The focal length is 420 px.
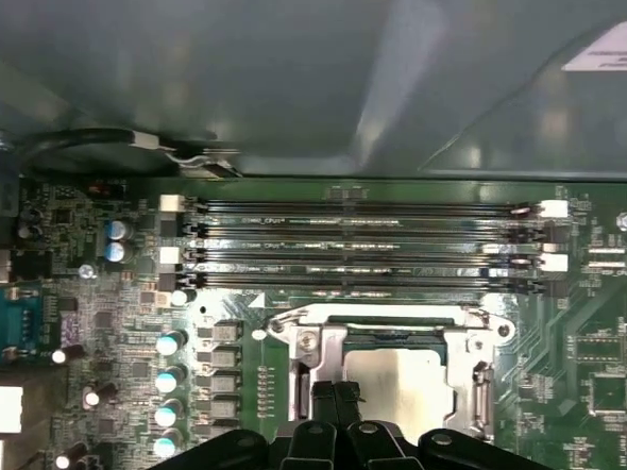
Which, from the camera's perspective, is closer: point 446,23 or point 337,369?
point 446,23

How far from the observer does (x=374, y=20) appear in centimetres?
6.8

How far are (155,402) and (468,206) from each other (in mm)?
155

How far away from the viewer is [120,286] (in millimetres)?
178

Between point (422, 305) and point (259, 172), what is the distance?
88 millimetres

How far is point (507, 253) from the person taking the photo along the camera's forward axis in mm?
175

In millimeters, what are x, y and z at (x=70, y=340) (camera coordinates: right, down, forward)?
(-104, 45, 178)

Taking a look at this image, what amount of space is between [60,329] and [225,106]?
13.2 cm

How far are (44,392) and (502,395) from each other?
0.611ft

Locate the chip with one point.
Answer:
(402, 388)

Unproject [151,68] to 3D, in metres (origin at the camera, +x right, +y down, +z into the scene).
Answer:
(-0.034, -0.035, 0.089)

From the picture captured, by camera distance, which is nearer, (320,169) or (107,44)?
(107,44)

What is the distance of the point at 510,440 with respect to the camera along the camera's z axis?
0.175 meters

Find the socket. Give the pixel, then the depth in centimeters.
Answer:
(395, 333), 17.3 centimeters

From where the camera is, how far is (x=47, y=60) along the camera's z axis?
84 millimetres

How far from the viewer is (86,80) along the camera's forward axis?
9.4 cm

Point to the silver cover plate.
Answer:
(468, 366)

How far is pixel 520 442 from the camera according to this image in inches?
6.90

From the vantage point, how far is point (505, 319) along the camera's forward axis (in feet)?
0.578
